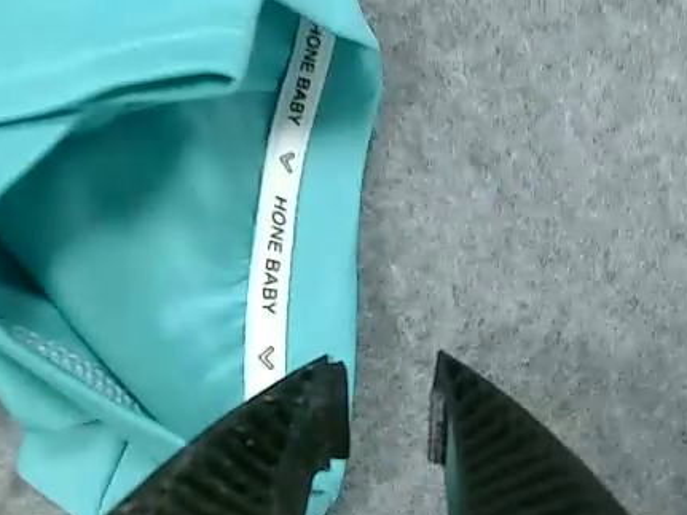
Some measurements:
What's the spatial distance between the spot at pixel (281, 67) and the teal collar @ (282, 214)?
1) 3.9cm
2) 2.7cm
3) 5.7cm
1)
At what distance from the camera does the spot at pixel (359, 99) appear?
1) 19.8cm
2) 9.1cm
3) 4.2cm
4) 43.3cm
1)
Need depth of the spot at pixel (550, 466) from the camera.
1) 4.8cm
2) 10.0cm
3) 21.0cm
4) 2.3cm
2)
